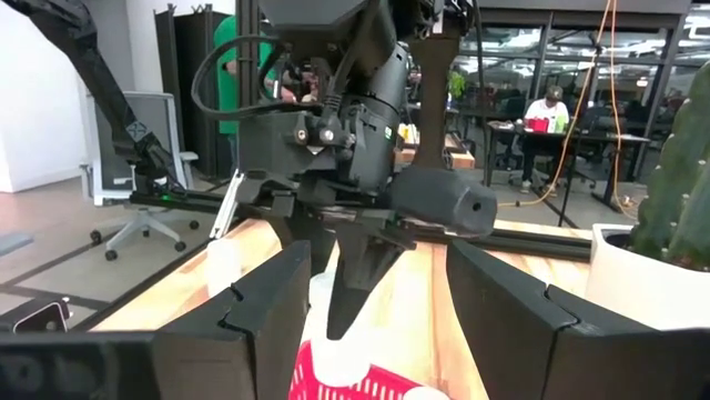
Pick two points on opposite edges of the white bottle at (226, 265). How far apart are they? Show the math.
True size ≈ 4.5 cm
Opposite edges: (204, 269), (240, 264)
Size in the image = √((240 − 204)² + (269 − 264)²) = 36 px
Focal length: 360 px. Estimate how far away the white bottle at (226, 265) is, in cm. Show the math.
Depth = focal length × true size / size in the image = 360 × 4.5 / 36 = 45.0 cm
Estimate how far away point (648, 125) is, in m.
3.614
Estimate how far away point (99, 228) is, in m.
2.857
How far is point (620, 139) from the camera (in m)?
3.478
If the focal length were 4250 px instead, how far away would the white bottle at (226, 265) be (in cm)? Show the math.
Depth = focal length × true size / size in the image = 4250 × 4.5 / 36 = 531.2 cm
